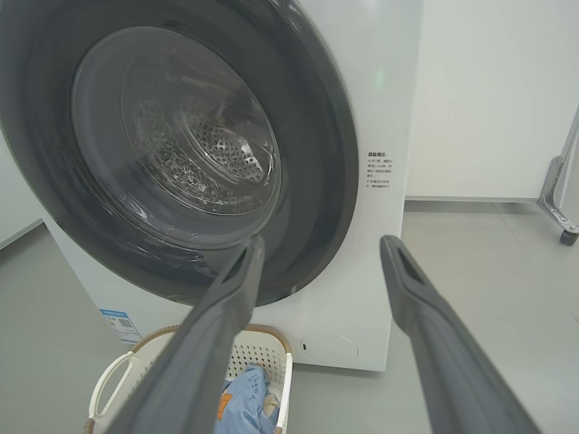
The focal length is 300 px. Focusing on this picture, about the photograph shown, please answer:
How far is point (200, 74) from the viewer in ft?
1.218

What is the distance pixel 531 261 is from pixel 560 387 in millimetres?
411

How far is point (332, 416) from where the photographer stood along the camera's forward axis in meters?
0.509

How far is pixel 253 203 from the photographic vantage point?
45.7 centimetres

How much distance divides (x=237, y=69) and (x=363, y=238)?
0.830ft

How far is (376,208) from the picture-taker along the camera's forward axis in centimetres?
37.7

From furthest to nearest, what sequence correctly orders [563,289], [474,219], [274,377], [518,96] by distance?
[474,219] → [518,96] → [563,289] → [274,377]

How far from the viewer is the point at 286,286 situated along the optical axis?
42.0cm

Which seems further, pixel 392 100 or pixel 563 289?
pixel 563 289

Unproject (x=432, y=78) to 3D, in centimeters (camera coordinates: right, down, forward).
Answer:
(42.0, -41.2, 86.8)

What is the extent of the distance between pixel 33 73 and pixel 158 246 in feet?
0.872

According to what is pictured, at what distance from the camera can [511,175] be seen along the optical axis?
94.9 cm

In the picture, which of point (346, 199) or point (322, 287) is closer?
point (346, 199)

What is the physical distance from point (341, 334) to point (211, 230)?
0.286 m

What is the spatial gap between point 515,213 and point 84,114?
4.142ft

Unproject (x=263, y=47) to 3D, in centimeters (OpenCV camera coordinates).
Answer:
(-2.4, -15.6, 28.4)

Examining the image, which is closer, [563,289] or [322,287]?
[322,287]

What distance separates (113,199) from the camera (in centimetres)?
47.8

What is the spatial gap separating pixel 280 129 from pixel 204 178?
0.185 meters

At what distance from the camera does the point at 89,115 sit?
1.400 ft

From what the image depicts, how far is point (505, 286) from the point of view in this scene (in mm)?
724

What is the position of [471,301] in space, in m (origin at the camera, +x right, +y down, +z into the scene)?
(0.457, 0.211, 0.696)

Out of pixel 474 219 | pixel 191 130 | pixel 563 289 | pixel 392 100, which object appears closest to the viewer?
pixel 392 100
